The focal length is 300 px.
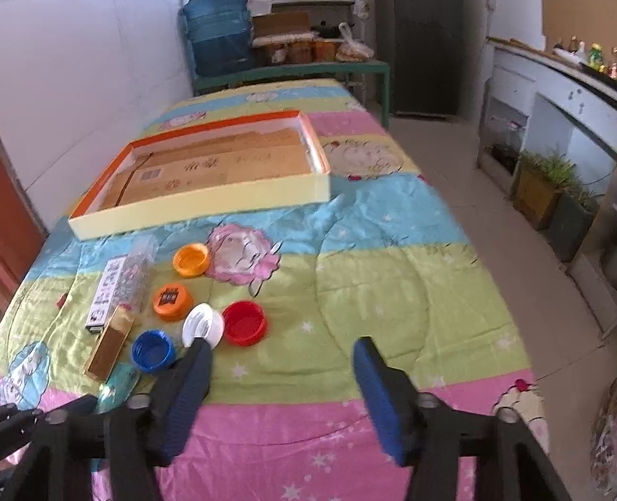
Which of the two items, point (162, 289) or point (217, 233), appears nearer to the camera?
point (162, 289)

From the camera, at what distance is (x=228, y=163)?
14.38 inches

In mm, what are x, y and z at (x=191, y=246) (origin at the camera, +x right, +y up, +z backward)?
(-102, 4, -245)

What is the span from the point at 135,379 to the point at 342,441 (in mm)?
138

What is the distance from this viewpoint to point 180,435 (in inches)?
2.77

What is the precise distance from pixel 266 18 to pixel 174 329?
132.0 centimetres

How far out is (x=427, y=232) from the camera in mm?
261

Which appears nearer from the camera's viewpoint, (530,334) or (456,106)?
(530,334)

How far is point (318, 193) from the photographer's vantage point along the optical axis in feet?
0.95

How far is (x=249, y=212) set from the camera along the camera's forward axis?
11.48 inches

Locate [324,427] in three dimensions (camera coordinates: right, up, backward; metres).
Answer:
(0.011, -0.099, -0.144)

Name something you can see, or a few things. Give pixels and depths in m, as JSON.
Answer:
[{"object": "white cap", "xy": [205, 324], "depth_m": 0.188}]

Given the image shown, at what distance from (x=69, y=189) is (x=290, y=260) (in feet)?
1.29

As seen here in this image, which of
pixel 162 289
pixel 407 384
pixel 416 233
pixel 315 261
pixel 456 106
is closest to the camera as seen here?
pixel 407 384

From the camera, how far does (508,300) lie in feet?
2.65

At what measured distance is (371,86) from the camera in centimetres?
221.7

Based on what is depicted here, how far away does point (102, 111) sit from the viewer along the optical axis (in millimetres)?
432

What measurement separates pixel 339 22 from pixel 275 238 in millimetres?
2475
